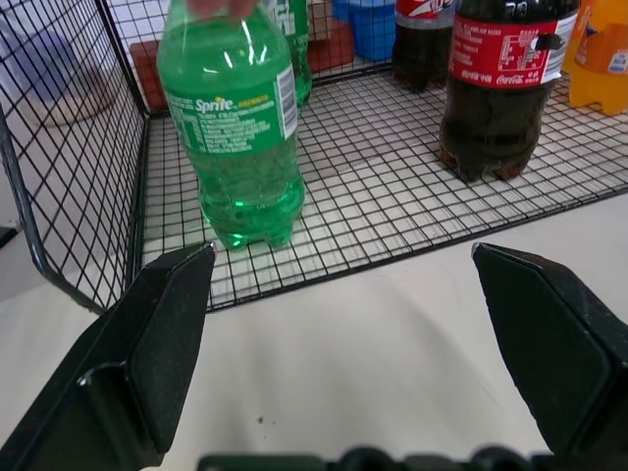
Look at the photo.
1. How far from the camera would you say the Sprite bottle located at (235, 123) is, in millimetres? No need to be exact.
171 mm
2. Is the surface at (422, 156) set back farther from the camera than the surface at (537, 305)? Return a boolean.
true
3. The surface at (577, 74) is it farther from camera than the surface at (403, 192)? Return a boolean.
true
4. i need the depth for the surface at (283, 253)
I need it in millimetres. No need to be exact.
233 mm
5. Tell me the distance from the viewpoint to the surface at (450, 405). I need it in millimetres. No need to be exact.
157 mm
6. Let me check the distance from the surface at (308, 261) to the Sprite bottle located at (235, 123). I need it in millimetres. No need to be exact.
90 mm
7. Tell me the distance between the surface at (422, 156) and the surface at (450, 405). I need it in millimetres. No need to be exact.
191 mm
